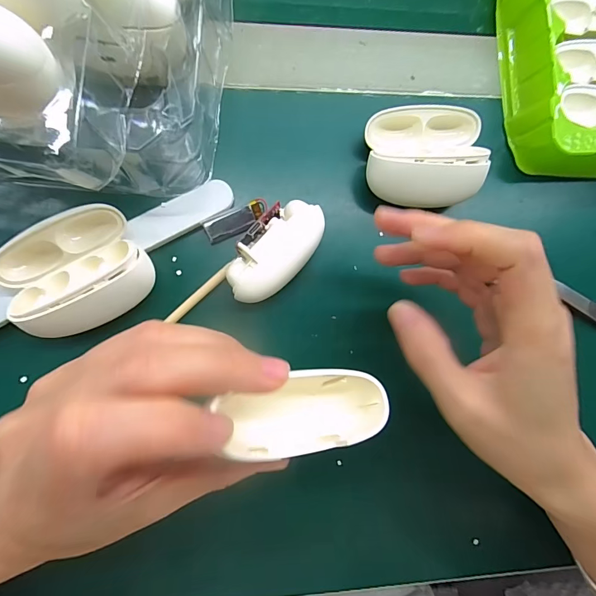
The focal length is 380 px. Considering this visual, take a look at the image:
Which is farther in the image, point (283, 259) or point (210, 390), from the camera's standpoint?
point (283, 259)

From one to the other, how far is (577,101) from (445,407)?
220 mm

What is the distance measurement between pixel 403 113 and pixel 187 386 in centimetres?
19.4

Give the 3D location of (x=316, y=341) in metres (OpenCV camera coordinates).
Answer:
(0.011, 0.026, 0.227)

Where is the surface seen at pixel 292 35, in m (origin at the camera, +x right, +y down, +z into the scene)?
(-0.004, -0.160, 0.232)

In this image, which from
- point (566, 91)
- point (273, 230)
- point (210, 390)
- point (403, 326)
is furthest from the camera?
point (566, 91)

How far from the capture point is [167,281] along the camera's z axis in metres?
0.218

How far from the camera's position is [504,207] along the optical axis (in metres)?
0.243

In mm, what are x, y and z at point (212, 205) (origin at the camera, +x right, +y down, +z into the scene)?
(-48, -53, 216)

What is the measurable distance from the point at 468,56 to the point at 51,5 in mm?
232

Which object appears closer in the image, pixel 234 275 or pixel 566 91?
pixel 234 275

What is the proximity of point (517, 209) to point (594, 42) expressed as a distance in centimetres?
10.9

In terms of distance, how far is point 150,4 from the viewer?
0.517 ft

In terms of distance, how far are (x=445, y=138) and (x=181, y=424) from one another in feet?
0.702

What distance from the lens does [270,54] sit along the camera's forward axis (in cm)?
22.8

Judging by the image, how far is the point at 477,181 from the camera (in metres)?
0.217

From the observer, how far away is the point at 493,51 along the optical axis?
0.245 m

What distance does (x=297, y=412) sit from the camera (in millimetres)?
151

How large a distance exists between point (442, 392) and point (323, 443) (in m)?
0.060

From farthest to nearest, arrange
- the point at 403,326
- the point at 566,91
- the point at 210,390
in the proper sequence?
the point at 566,91 → the point at 403,326 → the point at 210,390

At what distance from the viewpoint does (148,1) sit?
157mm

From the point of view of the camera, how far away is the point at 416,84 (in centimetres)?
23.9

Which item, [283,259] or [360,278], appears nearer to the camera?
[283,259]
